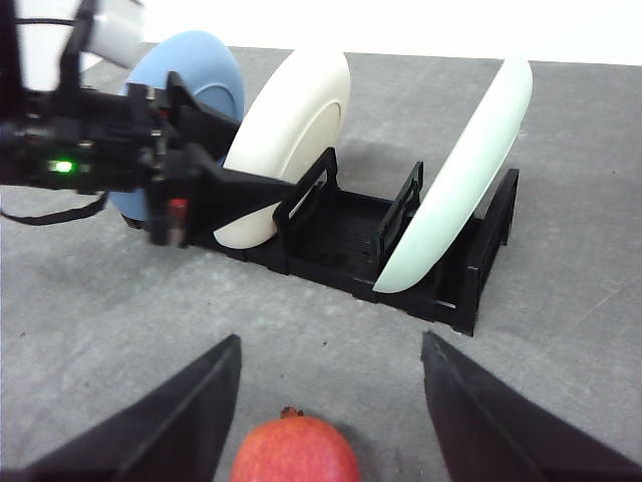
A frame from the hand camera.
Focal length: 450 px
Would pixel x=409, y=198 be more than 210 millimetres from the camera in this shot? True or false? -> True
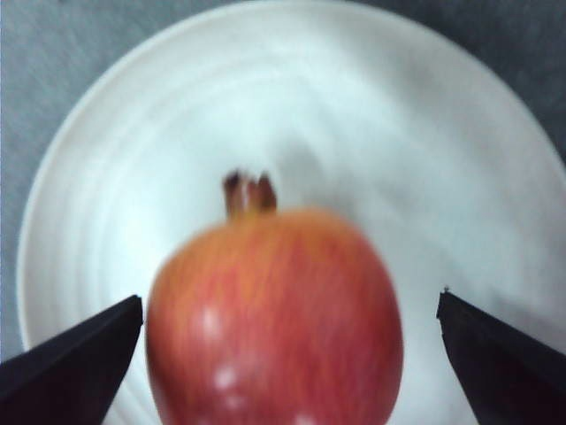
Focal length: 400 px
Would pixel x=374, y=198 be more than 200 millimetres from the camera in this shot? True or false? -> False
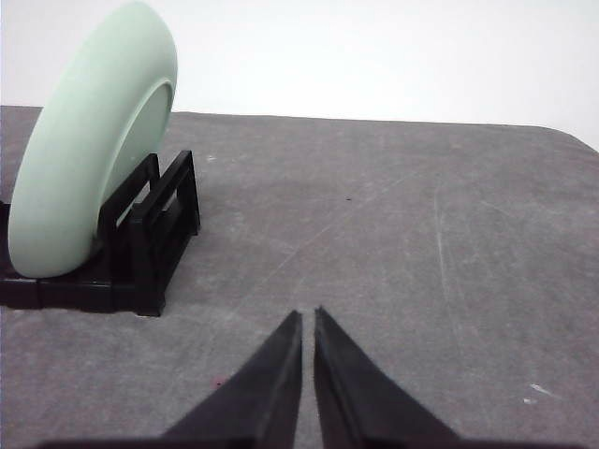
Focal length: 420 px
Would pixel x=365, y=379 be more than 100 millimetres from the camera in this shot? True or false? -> False
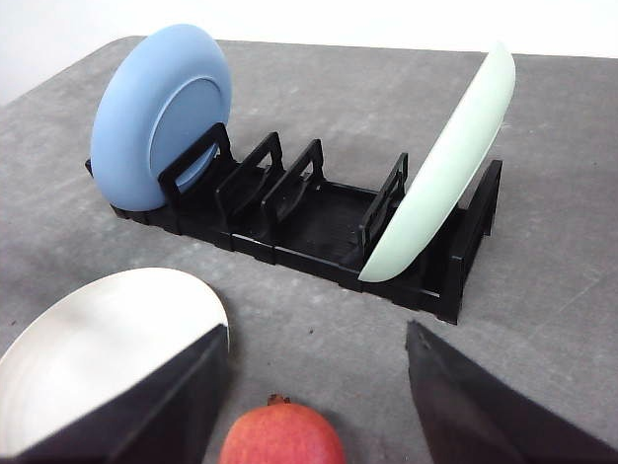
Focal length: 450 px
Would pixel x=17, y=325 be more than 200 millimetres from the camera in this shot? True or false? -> True
